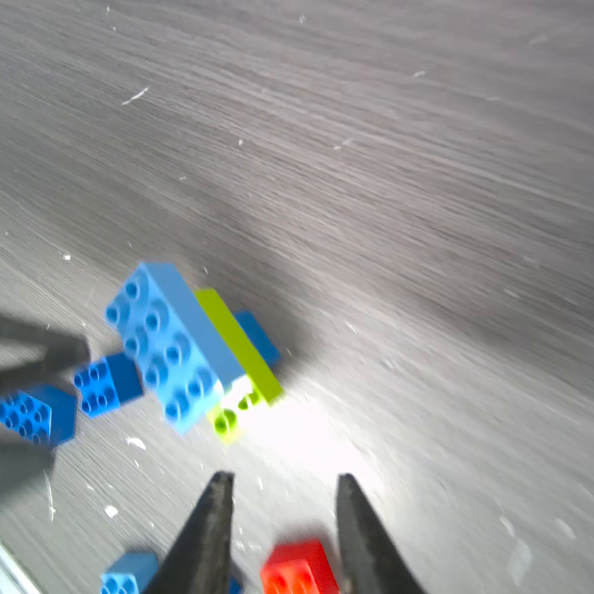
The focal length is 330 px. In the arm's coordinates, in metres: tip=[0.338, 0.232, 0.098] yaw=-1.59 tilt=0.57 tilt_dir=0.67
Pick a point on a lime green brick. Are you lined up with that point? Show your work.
Lime green brick: pixel (233, 415)
Spot straight below the gripper: (361, 399)
Offset right in the image ≈ -0.049 m
Offset up in the image ≈ -0.001 m
Image right, in the arm's axes = (cos(yaw), sin(yaw)) = (cos(-1.59), sin(-1.59)) = (-0.019, -1.000)
Image up, in the arm's axes = (-sin(yaw), cos(yaw)) = (1.000, -0.019)
Move = offset right · image right + offset up · image up = -0.049 · (-0.019, -1.000) + (-0.001) · (1.000, -0.019) = (0.000, 0.049) m
Target = tip + move = (0.338, 0.232) + (0.000, 0.049) = (0.338, 0.281) m
Length of the move = √(0.000² + 0.049²) = 0.049 m
Lined up (within 0.02 m)? 0.049 ≥ 0.02, so no
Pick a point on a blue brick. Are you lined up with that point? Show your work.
Blue brick: pixel (108, 382)
Spot straight below the gripper: (361, 399)
Offset right in the image ≈ -0.157 m
Offset up in the image ≈ -0.005 m (as if seen from straight overhead; perspective puts the point's pixel above the landing spot)
Image right, in the arm's axes = (cos(yaw), sin(yaw)) = (cos(-1.59), sin(-1.59)) = (-0.019, -1.000)
Image up, in the arm's axes = (-sin(yaw), cos(yaw)) = (1.000, -0.019)
Move = offset right · image right + offset up · image up = -0.157 · (-0.019, -1.000) + (-0.005) · (1.000, -0.019) = (-0.002, 0.157) m
Target = tip + move = (0.338, 0.232) + (-0.002, 0.157) = (0.336, 0.389) m
Length of the move = √((-0.002)² + 0.157²) = 0.157 m
Lined up (within 0.02 m)? 0.157 ≥ 0.02, so no
